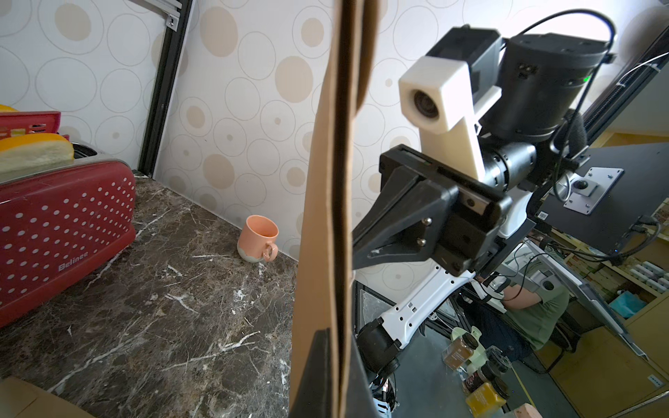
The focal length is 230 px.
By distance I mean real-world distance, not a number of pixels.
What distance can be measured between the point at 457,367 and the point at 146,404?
0.746 m

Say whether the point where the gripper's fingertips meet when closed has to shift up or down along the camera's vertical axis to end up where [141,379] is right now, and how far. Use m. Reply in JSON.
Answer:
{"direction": "down", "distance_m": 0.182}

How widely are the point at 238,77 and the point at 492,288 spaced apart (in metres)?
0.966

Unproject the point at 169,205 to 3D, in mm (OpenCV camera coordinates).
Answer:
(-451, -9, 650)

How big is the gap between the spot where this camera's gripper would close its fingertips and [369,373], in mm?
463

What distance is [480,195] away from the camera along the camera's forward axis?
0.164 metres

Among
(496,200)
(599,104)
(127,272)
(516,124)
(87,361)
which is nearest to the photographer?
(496,200)

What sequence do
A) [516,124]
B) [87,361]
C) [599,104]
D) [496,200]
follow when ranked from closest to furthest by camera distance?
[496,200], [516,124], [87,361], [599,104]

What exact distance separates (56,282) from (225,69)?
0.561 m

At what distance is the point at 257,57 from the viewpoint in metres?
0.624

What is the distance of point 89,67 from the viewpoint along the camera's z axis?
19.18 inches

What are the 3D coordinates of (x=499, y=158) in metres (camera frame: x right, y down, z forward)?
(0.143, -0.040, 0.200)

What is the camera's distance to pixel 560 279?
68.3 centimetres

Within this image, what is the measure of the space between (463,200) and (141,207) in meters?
0.719

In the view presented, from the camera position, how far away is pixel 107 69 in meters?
0.522

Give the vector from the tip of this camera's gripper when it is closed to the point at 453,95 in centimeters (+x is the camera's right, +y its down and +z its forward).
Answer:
(6.3, -10.6, 2.6)

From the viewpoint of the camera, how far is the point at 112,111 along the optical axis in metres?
0.577

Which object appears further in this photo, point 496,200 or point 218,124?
point 218,124

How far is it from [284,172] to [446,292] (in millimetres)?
522

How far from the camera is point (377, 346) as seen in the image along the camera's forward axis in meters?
0.455

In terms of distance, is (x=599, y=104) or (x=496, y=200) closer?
(x=496, y=200)

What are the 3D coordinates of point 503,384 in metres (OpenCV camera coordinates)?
(0.439, 0.419, 0.596)

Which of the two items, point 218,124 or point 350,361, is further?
point 218,124

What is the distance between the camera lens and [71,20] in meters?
0.428

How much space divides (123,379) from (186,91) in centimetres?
65.6

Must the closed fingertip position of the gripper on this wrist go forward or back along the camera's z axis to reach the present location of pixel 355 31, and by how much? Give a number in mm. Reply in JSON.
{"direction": "back", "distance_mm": 36}

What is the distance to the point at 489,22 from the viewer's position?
544 mm
